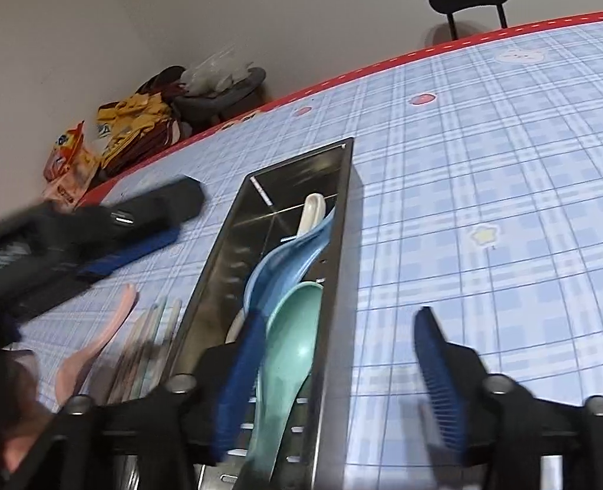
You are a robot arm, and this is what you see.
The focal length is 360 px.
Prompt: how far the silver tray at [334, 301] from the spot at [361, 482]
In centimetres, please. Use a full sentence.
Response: The direct distance between the silver tray at [334, 301] and the spot at [361, 482] works out to 8.2 centimeters.

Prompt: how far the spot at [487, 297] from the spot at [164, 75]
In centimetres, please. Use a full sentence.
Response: The direct distance between the spot at [487, 297] and the spot at [164, 75] works out to 130.9 centimeters.

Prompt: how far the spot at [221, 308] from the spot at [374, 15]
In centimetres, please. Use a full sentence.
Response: The direct distance between the spot at [221, 308] and the spot at [374, 15] works out to 114.7 centimeters.

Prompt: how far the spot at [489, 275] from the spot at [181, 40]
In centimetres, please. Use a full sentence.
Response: The direct distance between the spot at [489, 275] and the spot at [181, 40] works out to 142.8 centimeters.

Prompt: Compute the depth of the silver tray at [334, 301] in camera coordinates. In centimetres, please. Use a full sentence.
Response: The silver tray at [334, 301] lies at roughly 15.7 centimeters from the camera.

